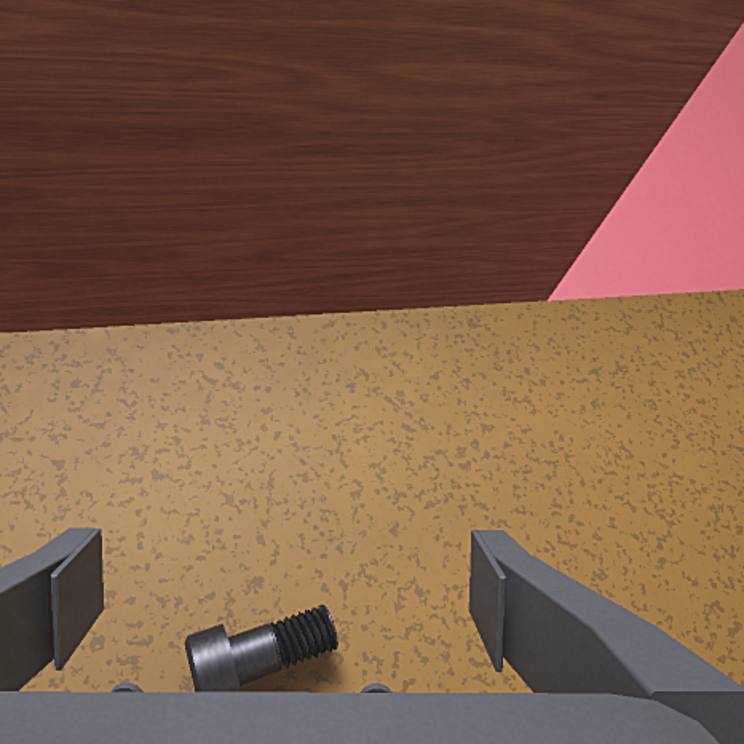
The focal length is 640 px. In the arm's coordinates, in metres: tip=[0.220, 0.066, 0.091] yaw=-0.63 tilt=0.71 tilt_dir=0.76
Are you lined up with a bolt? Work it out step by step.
Bolt: at (257, 650)
Spot straight below the gripper: (258, 646)
Error right in the image: about 0.000 m
Error up in the image: about -0.001 m
Image right, in the arm's axes = (cos(yaw), sin(yaw)) = (cos(-0.63), sin(-0.63)) = (0.808, -0.589)
Image up, in the arm's axes = (-sin(yaw), cos(yaw)) = (0.589, 0.808)
Move = error right * image right + error up * image up = 0.000 * (0.808, -0.589) + (-0.001) * (0.589, 0.808) = (-0.001, -0.001) m
New position = tip + move = (0.220, 0.066) + (-0.001, -0.001) = (0.219, 0.065) m
Length of the move = sqrt((-0.001)^2 + (-0.001)^2) = 0.001 m
Lined up (within 0.02 m)? 0.001 < 0.02, so yes
